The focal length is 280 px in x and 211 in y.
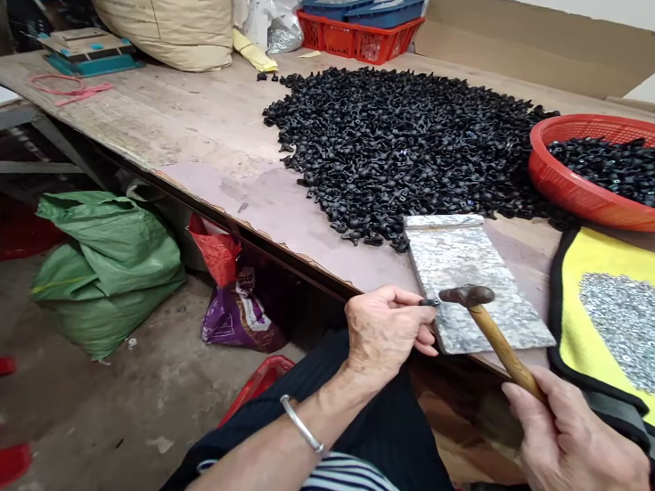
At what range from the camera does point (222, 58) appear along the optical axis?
2.155 feet

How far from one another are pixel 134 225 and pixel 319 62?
0.751 meters

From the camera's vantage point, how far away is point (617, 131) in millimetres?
466

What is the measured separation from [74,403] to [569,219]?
54.57 inches

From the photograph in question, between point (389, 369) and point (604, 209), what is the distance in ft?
1.247

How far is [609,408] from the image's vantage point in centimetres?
27.7

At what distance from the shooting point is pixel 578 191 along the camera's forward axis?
0.366m

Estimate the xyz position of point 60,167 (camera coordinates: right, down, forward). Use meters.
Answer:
(-0.682, -0.265, 0.665)

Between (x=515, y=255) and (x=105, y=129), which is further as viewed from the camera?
(x=105, y=129)

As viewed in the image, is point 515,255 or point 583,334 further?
point 515,255

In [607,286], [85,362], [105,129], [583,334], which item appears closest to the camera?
[583,334]

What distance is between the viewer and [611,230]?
0.426 metres

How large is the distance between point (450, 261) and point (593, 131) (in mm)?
438

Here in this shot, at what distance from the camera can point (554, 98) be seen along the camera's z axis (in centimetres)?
69.7

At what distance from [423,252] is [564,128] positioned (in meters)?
0.398

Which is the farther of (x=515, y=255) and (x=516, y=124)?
(x=516, y=124)

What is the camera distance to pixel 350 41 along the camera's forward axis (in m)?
0.701

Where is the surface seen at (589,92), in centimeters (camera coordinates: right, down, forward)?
(70.1, -54.6, 71.3)

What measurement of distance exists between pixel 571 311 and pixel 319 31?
1032 millimetres

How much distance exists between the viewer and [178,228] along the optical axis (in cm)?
78.6

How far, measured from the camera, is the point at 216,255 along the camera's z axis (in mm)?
547

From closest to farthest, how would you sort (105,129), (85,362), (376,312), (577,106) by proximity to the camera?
1. (376,312)
2. (105,129)
3. (577,106)
4. (85,362)

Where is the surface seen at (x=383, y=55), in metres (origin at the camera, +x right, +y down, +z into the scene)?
(0.158, -0.716, 0.721)
